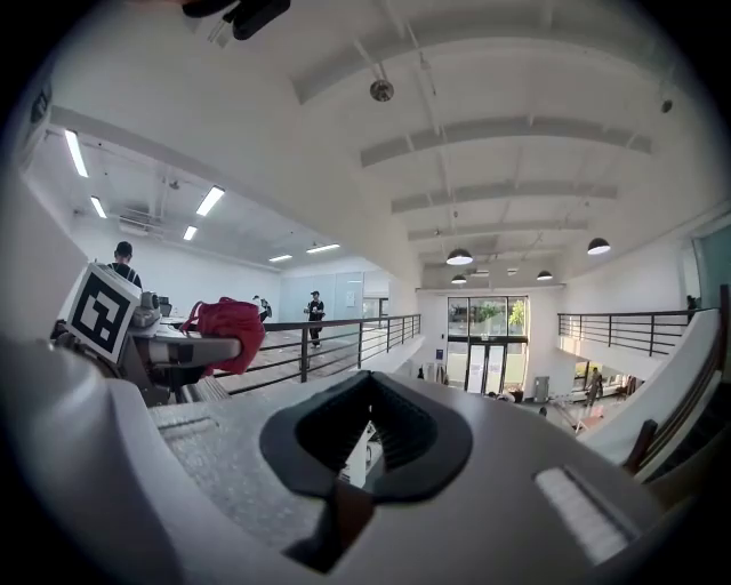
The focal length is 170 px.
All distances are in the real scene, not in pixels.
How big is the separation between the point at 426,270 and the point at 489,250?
270.6cm

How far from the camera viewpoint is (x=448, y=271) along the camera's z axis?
690.6 centimetres

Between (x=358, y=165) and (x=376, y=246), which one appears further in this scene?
(x=376, y=246)

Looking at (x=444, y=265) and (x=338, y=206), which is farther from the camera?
(x=444, y=265)

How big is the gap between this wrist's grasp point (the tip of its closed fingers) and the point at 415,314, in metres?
6.62

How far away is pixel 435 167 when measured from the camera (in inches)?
104.59

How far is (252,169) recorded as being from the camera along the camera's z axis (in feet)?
3.65

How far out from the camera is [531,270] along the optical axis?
16.017 feet

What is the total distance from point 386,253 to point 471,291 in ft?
15.49

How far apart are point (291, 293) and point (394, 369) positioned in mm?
4711

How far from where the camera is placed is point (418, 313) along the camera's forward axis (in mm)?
7253

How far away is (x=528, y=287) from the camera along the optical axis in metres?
4.90

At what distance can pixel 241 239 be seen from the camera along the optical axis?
5.20m

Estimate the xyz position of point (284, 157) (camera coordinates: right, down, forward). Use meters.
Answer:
(-0.860, -1.310, 1.373)

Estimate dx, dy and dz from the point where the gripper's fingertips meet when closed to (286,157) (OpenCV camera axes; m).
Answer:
(-0.850, -1.375, 1.282)

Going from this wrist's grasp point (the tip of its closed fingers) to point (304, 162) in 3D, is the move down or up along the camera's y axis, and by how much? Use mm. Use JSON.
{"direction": "up", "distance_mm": 1452}

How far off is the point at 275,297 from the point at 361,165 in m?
6.27

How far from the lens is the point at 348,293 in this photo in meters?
5.41

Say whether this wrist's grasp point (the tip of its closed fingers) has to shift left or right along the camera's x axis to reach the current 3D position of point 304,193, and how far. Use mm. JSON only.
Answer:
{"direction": "left", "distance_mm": 711}

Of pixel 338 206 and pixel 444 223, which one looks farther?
pixel 444 223

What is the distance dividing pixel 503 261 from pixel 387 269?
15.536ft

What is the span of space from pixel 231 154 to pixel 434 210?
13.345 feet

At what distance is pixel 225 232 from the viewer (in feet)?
15.31

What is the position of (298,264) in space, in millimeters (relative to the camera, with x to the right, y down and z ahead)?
(-2814, -918, 6371)

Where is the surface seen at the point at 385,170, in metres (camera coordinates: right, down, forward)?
(0.269, -2.198, 2.862)

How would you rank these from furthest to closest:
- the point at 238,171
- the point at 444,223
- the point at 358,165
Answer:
1. the point at 444,223
2. the point at 358,165
3. the point at 238,171

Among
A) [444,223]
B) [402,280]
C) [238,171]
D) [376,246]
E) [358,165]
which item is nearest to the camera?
[238,171]
